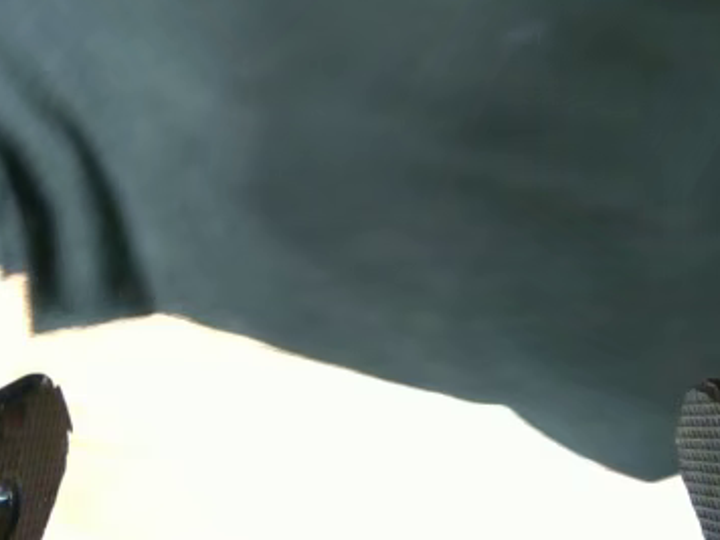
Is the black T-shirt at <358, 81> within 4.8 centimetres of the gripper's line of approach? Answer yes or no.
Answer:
Yes.
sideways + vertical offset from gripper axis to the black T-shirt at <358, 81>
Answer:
Left 0.4 centimetres, up 2.2 centimetres.
